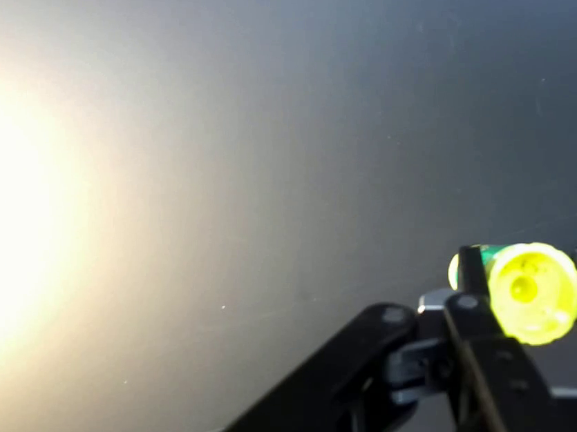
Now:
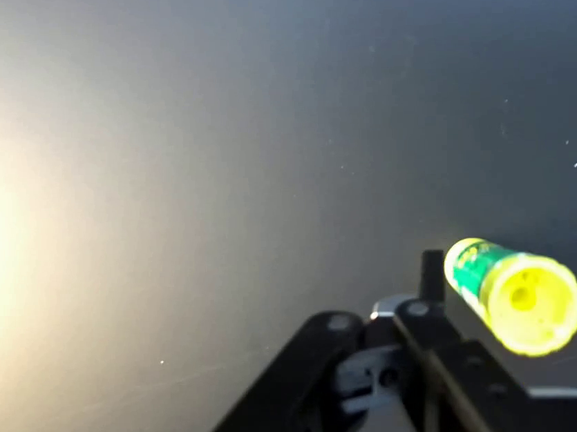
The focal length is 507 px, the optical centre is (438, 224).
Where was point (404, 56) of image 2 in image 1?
[447, 37]
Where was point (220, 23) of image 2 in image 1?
[283, 5]
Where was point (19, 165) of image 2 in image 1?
[108, 127]
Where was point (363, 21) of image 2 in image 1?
[411, 5]
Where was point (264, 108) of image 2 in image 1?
[319, 82]
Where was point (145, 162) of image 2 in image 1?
[214, 128]
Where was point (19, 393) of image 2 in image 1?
[101, 327]
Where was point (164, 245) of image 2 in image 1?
[227, 203]
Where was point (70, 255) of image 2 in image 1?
[148, 209]
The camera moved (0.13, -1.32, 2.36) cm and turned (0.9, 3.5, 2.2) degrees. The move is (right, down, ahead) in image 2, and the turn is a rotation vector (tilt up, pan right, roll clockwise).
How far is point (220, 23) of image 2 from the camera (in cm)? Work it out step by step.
Same point in image 1: (283, 5)
Lens distortion: small
Without the rotation = (283, 5) rotated by (-0.9, -3.5, -2.2) degrees = (241, 17)
Parallax in x = 241 - 220 = 21 px
Pixels from centre = 241 - 438 = -197 px
Depth = (focal length * move right - pixels from centre * move ahead) / parallax = (507 * 0.13 - (-197) * 2.36) / 21 = (65.91 - (-464.92)) / 21 = 530.83 / 21 = 25.3 cm
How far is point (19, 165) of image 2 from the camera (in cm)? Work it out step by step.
Same point in image 1: (108, 127)
Lens distortion: small
Without the rotation = (108, 127) rotated by (-0.9, -3.5, -2.2) degrees = (59, 145)
Parallax in x = 59 - 19 = 40 px
Pixels from centre = 59 - 438 = -379 px
Depth = (focal length * move right - pixels from centre * move ahead) / parallax = (507 * 0.13 - (-379) * 2.36) / 40 = (65.91 - (-894.44)) / 40 = 960.35 / 40 = 24.0 cm
